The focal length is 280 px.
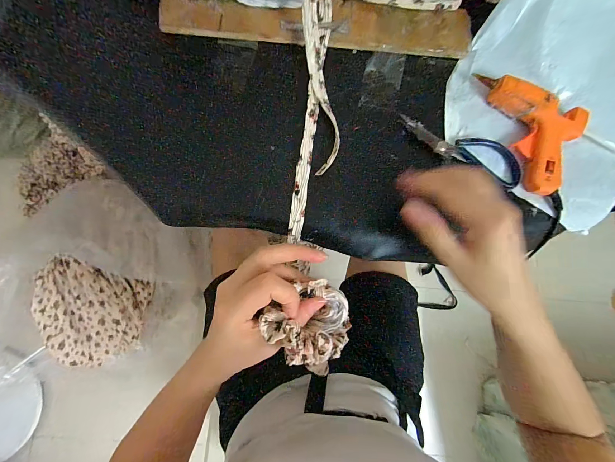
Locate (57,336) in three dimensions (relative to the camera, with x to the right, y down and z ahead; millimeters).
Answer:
(-588, 249, 657)

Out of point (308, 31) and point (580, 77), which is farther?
point (580, 77)

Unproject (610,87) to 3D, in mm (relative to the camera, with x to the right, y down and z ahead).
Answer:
(365, -172, 336)

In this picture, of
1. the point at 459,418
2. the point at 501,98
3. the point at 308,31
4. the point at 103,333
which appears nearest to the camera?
the point at 308,31

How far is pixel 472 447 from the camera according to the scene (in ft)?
3.18

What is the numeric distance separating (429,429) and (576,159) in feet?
3.73

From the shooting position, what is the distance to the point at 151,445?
0.28m

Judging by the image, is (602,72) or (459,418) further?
(459,418)

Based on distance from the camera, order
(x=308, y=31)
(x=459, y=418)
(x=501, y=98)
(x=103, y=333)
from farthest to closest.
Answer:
1. (x=459, y=418)
2. (x=103, y=333)
3. (x=501, y=98)
4. (x=308, y=31)

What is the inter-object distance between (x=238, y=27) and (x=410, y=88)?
8.44 inches

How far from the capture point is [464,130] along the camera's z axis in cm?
34.1

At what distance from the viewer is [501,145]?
0.34 m

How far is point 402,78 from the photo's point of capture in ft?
1.11

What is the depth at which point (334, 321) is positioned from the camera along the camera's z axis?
0.24m

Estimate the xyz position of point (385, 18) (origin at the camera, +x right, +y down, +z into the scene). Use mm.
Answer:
(92, -251, 331)

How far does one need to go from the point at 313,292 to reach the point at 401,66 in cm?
29.1

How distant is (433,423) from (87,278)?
1.26 meters

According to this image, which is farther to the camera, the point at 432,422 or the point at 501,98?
the point at 432,422

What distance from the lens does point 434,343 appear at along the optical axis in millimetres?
1084

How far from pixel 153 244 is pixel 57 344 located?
319 mm

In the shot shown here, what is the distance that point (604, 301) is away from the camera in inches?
49.71

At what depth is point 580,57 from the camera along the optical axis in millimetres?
333

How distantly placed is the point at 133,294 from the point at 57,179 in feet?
1.75
